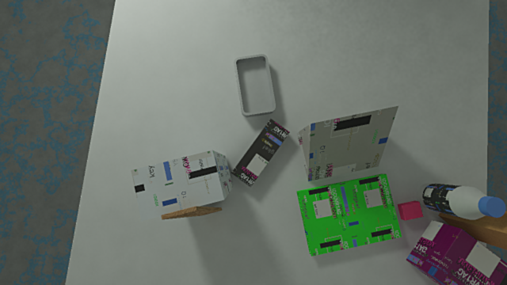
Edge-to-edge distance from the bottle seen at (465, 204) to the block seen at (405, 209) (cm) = 0.7
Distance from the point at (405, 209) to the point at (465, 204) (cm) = 10.0
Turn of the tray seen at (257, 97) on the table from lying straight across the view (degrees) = 81
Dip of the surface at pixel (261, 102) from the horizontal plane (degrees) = 0
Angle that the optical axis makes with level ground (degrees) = 84
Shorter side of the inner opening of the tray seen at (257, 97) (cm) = 6.1
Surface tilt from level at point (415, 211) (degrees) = 0
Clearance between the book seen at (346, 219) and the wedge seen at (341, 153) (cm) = 1.4
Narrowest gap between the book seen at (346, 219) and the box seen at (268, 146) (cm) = 8.1
